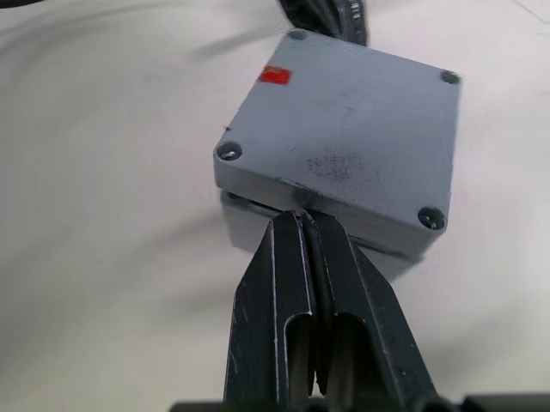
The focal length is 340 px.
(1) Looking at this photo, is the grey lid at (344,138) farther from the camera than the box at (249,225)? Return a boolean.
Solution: false
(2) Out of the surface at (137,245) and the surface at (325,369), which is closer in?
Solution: surface at (325,369)
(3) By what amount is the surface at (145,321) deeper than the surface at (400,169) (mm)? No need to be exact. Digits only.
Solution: 29
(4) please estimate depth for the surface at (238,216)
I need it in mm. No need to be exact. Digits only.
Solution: 145
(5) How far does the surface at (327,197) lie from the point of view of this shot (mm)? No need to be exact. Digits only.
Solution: 93
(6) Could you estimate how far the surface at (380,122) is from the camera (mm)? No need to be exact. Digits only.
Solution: 109
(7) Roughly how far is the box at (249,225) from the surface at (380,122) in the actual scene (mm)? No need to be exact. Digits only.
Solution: 67
